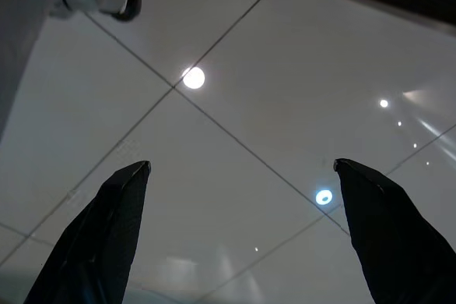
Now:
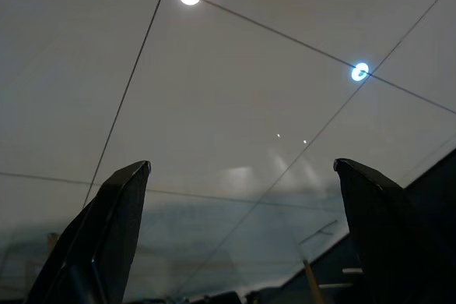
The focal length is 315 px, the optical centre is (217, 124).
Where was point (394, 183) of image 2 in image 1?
on the gripper
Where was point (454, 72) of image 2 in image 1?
hidden
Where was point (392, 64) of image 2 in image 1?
hidden
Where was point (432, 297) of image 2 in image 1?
on the gripper
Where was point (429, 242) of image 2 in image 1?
on the gripper
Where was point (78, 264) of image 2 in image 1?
on the gripper
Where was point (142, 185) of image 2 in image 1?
on the gripper
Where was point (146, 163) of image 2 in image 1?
on the gripper
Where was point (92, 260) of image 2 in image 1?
on the gripper
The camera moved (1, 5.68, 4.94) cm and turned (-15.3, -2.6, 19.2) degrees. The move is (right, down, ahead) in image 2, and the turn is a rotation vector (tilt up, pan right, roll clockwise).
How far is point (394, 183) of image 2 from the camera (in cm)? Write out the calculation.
Same point in image 1: it moves with the camera, so can't triangulate
Estimated depth ≈ 8.8 cm
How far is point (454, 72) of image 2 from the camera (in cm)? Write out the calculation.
Same point in image 1: hidden, so can't triangulate
Estimated depth ≈ 93.4 cm
